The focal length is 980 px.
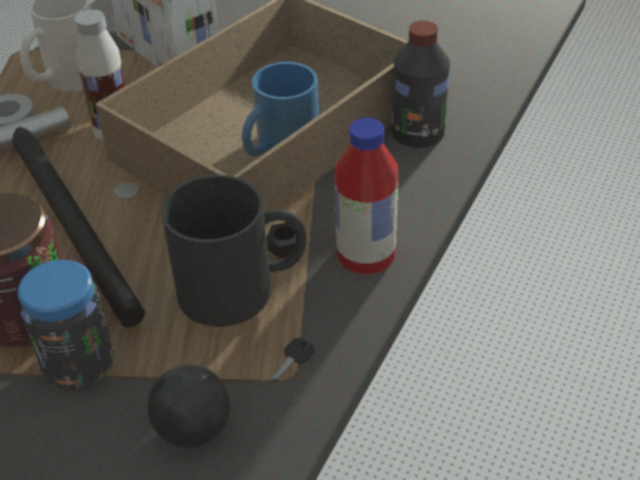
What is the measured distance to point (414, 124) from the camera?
1061 millimetres

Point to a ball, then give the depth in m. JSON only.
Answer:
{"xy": [188, 406], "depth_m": 0.758}

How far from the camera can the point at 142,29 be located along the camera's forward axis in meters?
1.188

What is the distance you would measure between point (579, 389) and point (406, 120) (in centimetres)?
107.9

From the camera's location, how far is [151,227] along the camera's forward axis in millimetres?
994

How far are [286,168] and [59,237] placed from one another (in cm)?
23.9

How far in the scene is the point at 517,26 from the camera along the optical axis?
1.259m

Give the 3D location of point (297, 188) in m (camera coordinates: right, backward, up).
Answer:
(-0.023, -1.020, 0.054)

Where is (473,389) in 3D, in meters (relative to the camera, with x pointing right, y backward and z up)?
(0.307, -1.964, -0.299)

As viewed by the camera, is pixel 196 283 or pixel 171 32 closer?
pixel 196 283

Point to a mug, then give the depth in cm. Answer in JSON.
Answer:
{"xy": [226, 264], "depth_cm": 84.1}

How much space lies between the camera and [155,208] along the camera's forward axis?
1015 millimetres

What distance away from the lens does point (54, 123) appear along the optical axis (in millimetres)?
1096

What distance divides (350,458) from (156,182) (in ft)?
3.210

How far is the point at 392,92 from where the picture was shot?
1.082 meters

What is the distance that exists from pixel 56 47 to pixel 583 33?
2124mm

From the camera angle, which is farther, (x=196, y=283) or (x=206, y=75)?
(x=206, y=75)

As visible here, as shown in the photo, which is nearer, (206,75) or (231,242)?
(231,242)

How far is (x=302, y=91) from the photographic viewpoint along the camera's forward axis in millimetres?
1068
